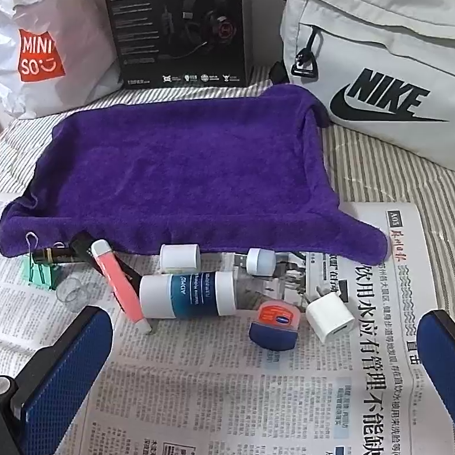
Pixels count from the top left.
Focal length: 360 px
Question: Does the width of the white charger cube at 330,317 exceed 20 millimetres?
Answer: Yes

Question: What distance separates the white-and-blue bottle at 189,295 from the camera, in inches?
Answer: 10 inches

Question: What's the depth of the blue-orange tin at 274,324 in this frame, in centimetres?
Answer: 26 centimetres

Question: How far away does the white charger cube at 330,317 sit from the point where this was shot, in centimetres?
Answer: 26 centimetres

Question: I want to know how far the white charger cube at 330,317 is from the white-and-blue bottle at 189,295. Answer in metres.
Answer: 0.11 metres

